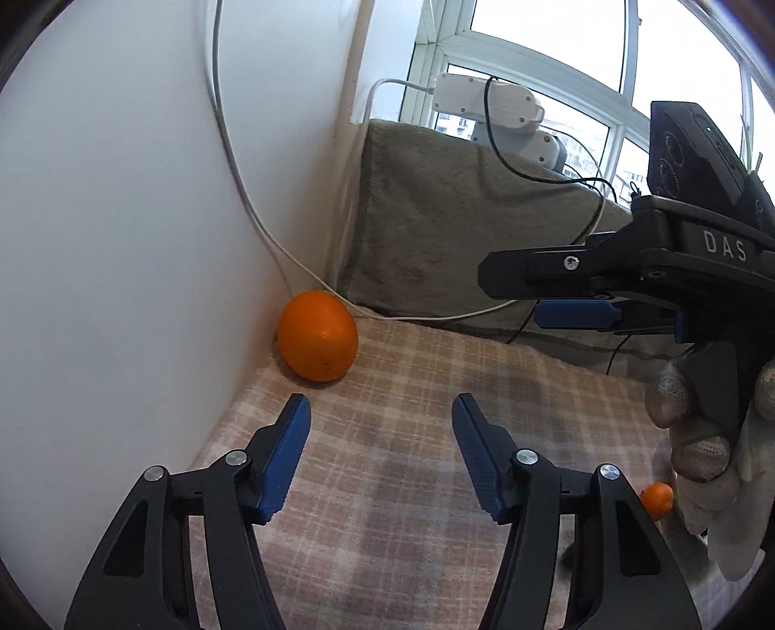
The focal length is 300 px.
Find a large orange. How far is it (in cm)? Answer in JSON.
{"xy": [316, 329], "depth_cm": 21.1}
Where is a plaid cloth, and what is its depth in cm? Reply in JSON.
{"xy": [380, 537], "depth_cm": 14.1}
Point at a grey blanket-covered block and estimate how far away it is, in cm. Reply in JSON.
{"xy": [440, 202], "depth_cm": 26.9}
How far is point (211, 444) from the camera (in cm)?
16.5
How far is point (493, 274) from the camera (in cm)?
10.8
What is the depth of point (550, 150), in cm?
22.8
